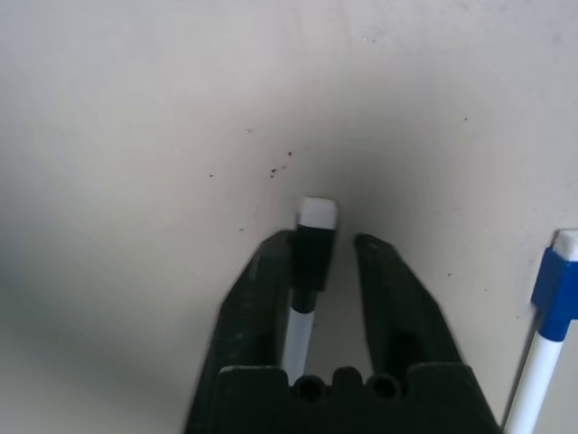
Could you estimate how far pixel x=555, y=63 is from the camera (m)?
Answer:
0.110
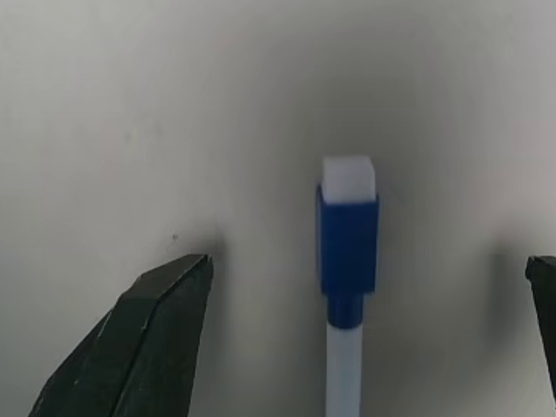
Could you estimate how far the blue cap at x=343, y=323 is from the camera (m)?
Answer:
0.146
